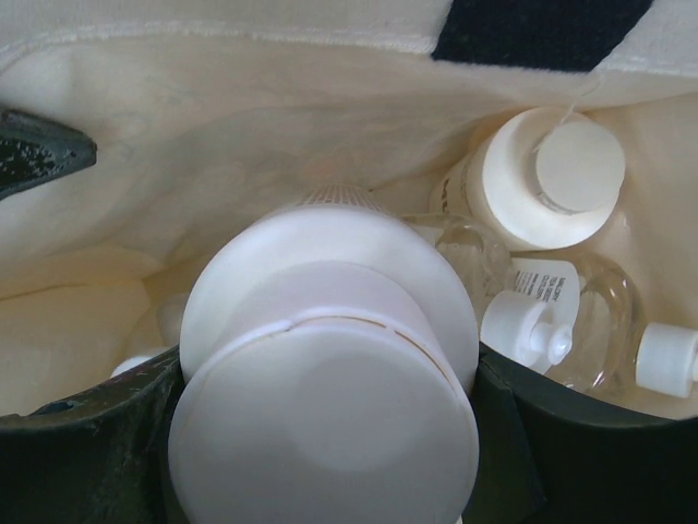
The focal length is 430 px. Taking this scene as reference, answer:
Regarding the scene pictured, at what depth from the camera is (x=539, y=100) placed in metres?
0.19

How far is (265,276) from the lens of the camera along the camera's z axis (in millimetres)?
90

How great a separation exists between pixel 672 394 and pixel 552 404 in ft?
0.51

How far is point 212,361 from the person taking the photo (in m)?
0.07

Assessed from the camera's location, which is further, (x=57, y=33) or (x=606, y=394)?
(x=606, y=394)

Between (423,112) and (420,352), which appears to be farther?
(423,112)

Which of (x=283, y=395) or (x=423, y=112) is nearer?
(x=283, y=395)

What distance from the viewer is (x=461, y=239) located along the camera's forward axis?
0.679 feet

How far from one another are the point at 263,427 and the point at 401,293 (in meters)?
0.04

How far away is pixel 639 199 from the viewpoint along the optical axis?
0.19 metres

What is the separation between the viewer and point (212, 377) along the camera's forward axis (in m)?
0.07

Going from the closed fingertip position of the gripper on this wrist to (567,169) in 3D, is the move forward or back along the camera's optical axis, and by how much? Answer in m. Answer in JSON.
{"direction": "forward", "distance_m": 0.032}

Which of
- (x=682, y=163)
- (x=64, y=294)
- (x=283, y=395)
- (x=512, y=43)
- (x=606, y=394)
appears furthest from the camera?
(x=64, y=294)

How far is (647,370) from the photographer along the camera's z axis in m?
0.18

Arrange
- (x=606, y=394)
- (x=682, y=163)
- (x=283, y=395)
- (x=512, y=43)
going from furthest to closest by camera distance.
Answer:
(x=606, y=394)
(x=682, y=163)
(x=512, y=43)
(x=283, y=395)

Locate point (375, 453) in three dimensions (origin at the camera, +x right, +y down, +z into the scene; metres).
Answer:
(0.004, 0.030, 0.068)

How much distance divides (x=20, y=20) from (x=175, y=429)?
0.10 meters

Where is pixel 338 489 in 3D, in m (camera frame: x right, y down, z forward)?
(-0.002, 0.036, 0.069)

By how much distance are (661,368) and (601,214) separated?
0.235 feet

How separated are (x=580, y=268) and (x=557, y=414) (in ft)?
0.55

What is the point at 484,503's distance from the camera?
9.3 cm

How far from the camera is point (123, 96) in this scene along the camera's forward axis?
13.8 centimetres

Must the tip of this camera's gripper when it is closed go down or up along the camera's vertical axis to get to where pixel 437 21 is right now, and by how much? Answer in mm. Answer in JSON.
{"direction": "up", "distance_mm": 78}

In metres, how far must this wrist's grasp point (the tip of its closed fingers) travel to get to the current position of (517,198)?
0.11

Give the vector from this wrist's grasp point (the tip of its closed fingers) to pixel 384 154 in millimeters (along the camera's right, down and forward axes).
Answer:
(26, -88, 114)

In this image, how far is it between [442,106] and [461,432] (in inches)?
6.72

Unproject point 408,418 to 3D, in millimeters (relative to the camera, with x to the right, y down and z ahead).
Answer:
(9, 24, 67)
